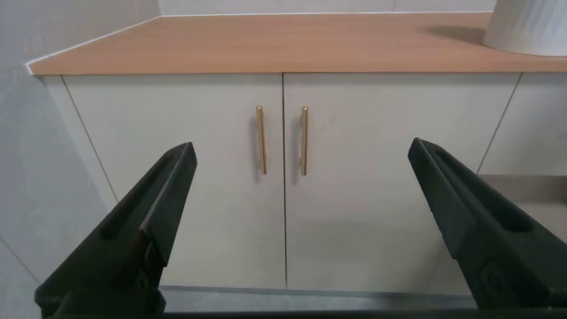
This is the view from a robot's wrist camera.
Input: How far off is pixel column 404, row 105 from whoever took this picture?
1: 212.9 centimetres
2: 101.9 centimetres
3: 23.4 centimetres
4: 48.8 centimetres
Output: 4
Input: At what distance from the camera does pixel column 402, row 62 appear?
1: 21.0 centimetres
2: 44.3 centimetres
Output: 2
Input: What's the depth of pixel column 127, row 46 in this frame?
1: 32.6 centimetres
2: 56.3 centimetres
Output: 2
Input: How much more depth does pixel column 277, row 293 have than pixel column 32, row 84?
1: 43.8 centimetres
2: 22.0 centimetres
Output: 1
Input: What's the z-distance of pixel column 274, row 18 from the camera?
1: 41.4 centimetres
2: 20.2 centimetres
3: 85.1 centimetres
4: 9.8 centimetres
Output: 3
